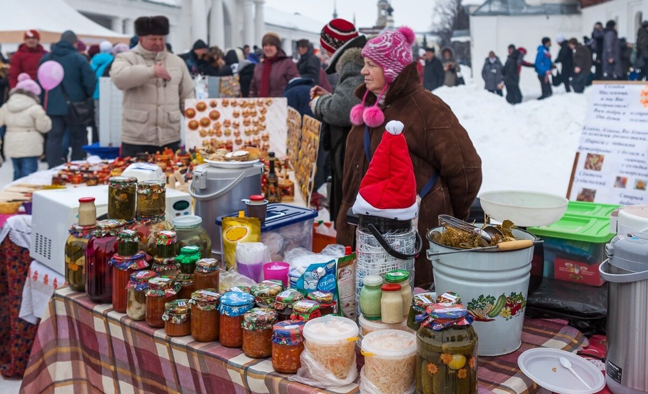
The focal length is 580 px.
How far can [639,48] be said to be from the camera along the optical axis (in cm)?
1120

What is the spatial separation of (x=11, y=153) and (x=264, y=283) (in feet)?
19.9

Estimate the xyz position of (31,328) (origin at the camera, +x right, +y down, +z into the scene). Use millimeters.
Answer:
(-1587, 712, 3145)

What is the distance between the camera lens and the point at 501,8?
1335 cm

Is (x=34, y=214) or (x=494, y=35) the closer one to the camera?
(x=34, y=214)

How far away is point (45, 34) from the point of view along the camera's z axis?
14.9 m

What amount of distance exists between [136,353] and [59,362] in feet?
1.69

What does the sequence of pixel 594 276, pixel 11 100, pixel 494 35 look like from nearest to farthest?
pixel 594 276 < pixel 11 100 < pixel 494 35

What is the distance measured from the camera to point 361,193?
1.73 meters

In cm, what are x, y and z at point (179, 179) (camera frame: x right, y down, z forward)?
(-84, -10, 336)

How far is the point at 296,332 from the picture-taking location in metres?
1.51

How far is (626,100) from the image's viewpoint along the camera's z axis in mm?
4262

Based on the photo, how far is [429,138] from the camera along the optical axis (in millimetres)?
2689

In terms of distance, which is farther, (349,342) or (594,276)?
(594,276)

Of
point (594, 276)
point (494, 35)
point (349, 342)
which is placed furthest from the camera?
point (494, 35)

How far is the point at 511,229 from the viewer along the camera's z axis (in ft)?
5.71

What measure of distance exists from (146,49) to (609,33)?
33.1 feet

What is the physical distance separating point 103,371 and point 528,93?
12.8 m

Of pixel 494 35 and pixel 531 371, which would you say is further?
pixel 494 35

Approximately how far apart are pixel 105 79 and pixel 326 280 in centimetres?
486

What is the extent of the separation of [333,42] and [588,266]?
3.01 meters

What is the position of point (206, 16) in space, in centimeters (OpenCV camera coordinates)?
(-570, -873, 2805)

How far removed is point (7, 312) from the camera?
3.30 m
